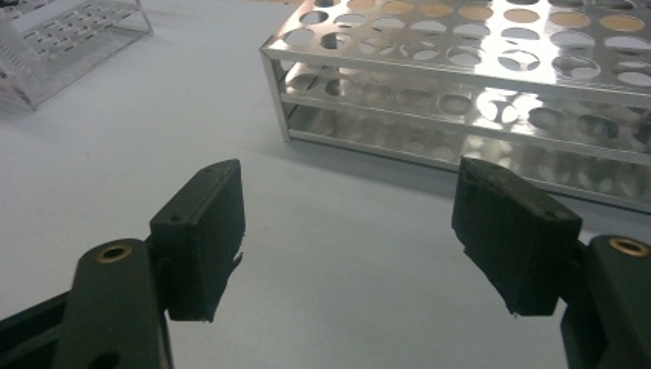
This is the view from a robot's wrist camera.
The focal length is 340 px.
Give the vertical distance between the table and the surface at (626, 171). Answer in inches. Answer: Its height is 1.1 inches.
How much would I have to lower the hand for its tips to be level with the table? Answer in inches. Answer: The drop is 2.9 inches.
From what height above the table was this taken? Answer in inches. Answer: The camera is at 6.4 inches.
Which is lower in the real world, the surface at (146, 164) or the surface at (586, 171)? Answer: It's the surface at (146, 164).
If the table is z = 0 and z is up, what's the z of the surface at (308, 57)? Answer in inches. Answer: It's 2.8 inches up.
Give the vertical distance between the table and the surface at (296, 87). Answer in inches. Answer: It's 1.7 inches up.
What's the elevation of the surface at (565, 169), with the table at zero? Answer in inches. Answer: Its height is 0.9 inches.
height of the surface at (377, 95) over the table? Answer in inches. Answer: Its height is 1.9 inches.
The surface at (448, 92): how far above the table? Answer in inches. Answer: It's 2.2 inches up.
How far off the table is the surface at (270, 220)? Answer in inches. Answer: Its height is 0.0 inches.
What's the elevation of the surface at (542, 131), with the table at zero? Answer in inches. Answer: Its height is 1.8 inches.
